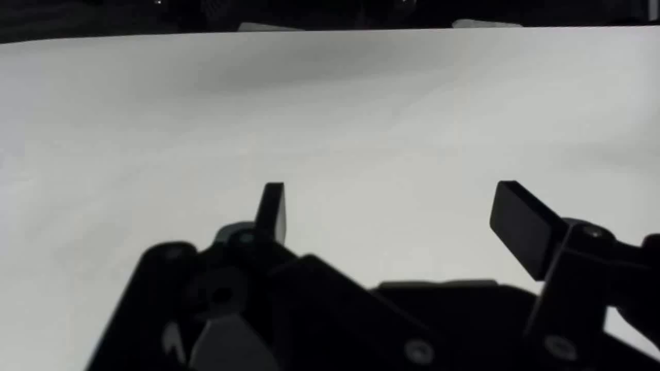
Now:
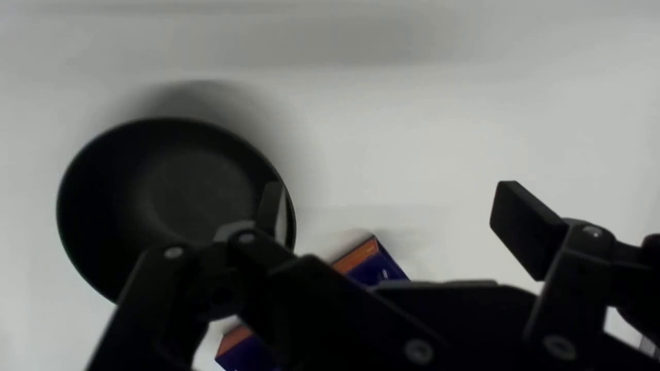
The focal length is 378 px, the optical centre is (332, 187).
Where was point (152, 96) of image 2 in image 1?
hidden
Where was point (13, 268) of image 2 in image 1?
out of view
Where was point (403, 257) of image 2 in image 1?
out of view
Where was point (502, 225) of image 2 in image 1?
on the gripper
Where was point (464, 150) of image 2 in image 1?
hidden
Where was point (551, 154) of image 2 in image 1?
hidden
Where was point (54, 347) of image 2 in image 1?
out of view
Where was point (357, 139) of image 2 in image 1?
hidden
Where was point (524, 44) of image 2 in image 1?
hidden
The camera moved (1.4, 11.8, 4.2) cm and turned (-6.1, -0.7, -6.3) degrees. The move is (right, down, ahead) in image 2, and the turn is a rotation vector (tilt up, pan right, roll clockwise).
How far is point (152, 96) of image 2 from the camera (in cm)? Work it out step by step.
In image 1: hidden, so can't triangulate
Estimated depth ≈ 31.6 cm
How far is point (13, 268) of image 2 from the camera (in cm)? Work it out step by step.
In image 1: out of view, so can't triangulate
Estimated depth ≈ 35.4 cm
